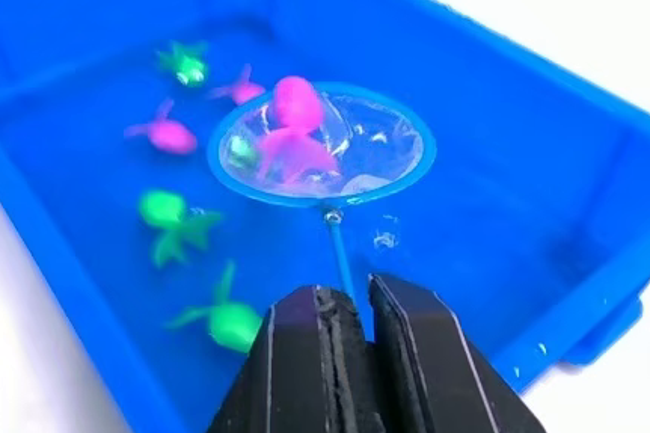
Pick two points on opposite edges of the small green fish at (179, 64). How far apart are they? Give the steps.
True span ≈ 2.6 cm
Endpoints: (160, 64), (205, 64)
Span in pixels = 205 - 160 = 45 px
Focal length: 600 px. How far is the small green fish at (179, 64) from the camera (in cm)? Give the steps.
Depth = focal length * true span / span in pixels = 600 * 2.6 / 45 = 34.7 cm
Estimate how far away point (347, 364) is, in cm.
6.9
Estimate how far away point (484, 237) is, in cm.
25.9
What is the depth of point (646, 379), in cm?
22.8
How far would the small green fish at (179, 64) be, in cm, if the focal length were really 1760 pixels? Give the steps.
Depth = focal length * true span / span in pixels = 1760 * 2.6 / 45 = 101.7 cm
